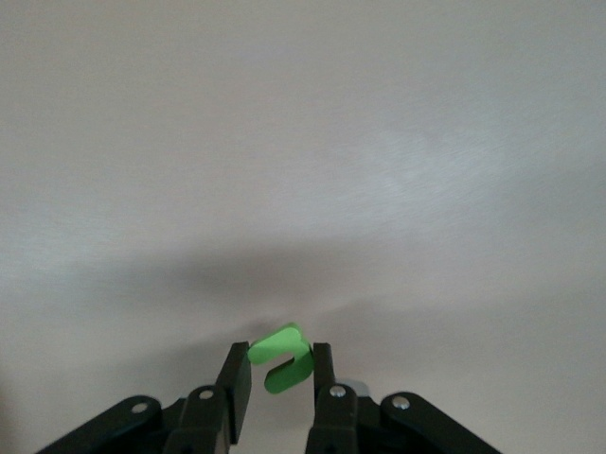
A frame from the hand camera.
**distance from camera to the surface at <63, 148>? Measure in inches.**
8.1 in

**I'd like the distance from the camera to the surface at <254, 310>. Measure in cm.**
20.1 cm

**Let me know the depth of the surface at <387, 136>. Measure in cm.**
19.6 cm

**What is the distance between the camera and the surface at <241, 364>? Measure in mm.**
141 mm

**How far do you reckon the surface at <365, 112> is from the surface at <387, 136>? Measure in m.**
0.018 m

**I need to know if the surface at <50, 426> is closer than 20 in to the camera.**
Yes

